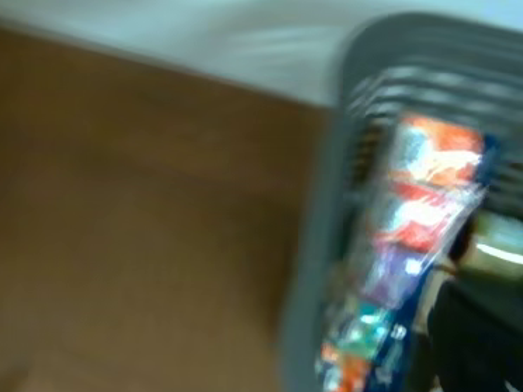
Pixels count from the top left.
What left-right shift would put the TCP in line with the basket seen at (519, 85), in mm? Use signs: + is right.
+233
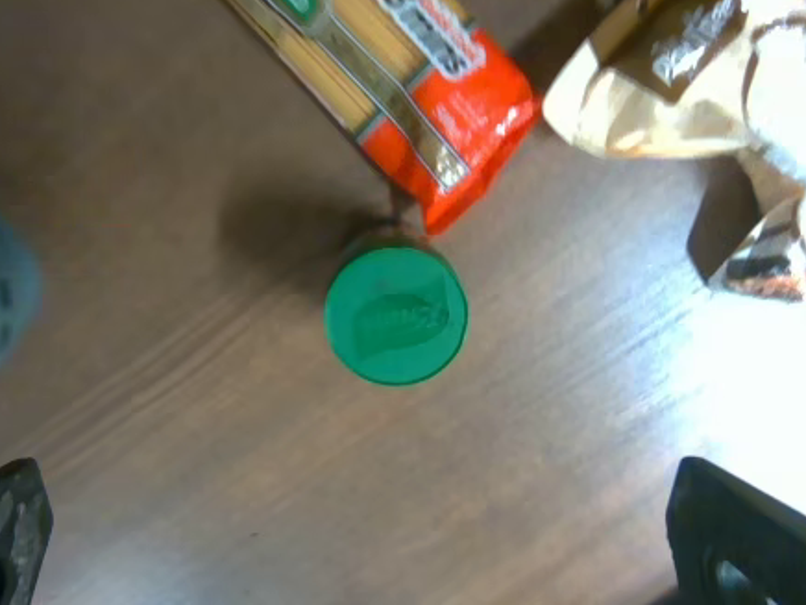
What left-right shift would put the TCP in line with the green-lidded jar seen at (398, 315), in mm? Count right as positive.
+15
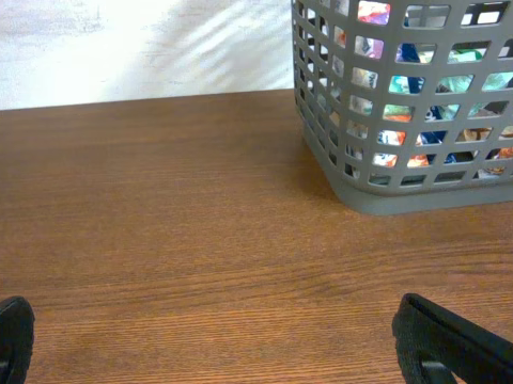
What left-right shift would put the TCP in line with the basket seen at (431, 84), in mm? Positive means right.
+145
